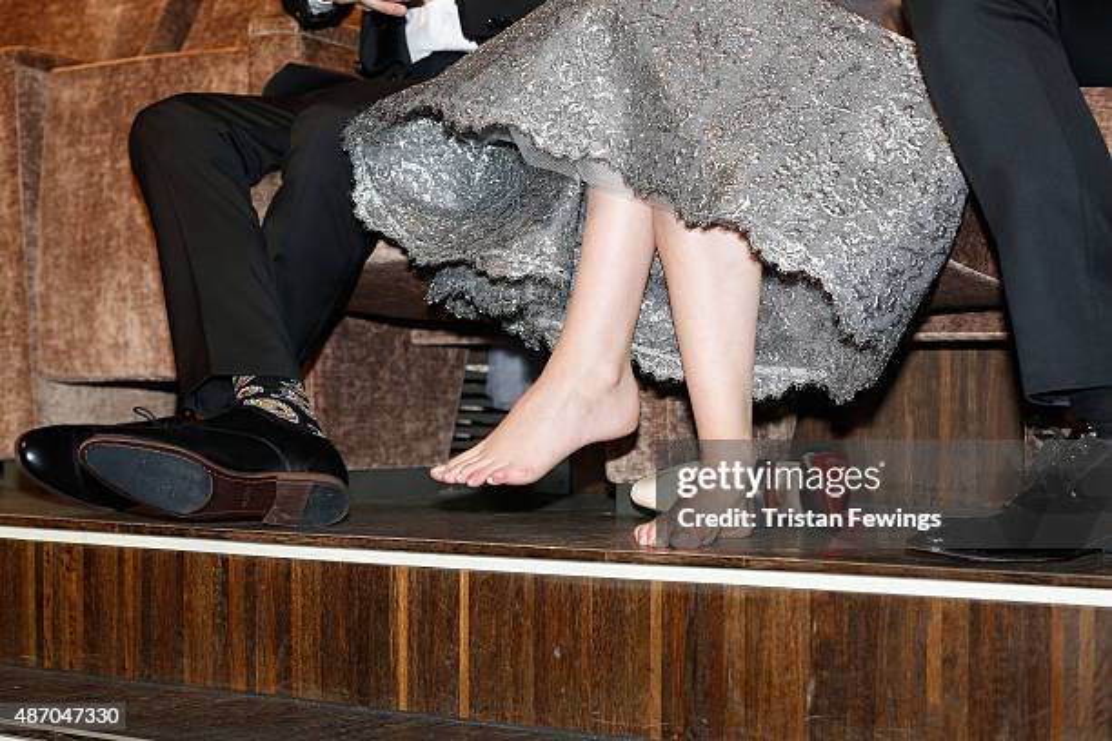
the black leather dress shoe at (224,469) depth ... 2.38m
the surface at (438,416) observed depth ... 3.30m
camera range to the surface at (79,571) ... 2.53m
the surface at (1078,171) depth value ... 2.08m
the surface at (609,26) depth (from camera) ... 2.28m
